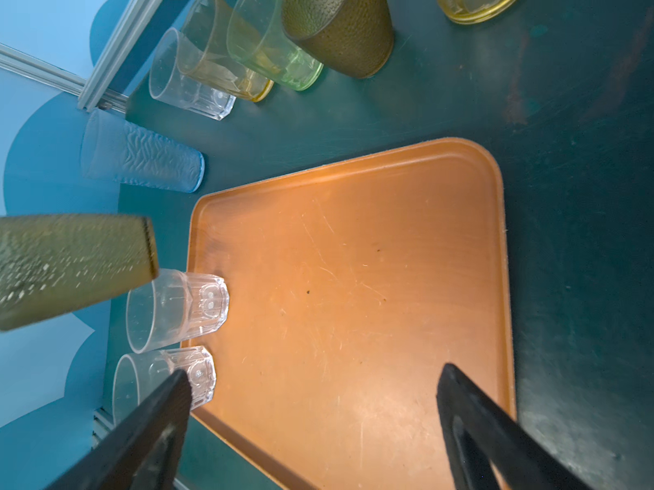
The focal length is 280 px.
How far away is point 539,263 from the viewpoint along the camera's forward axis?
0.17m

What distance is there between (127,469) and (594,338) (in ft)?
0.68

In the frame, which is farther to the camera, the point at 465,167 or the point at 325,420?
the point at 325,420

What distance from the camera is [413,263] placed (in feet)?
0.69

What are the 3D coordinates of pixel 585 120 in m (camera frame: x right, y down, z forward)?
(0.145, -0.066, 0.162)

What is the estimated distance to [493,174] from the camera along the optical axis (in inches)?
6.94

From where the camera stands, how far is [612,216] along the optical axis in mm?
155

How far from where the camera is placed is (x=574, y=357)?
0.16 m

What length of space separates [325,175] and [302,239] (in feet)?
0.21

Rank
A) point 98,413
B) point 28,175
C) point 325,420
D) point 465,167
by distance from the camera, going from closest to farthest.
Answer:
point 465,167, point 325,420, point 28,175, point 98,413

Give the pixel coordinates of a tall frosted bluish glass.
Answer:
(142, 159)

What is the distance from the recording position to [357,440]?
0.751 feet

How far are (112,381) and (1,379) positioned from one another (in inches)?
7.55

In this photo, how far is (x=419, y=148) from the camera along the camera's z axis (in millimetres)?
205

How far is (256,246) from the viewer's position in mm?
317

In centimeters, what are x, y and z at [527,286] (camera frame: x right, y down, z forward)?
(11.8, 2.2, 17.4)

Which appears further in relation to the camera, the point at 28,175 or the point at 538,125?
the point at 28,175

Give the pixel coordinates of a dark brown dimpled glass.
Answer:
[61,268]

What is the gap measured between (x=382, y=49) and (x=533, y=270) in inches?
7.40
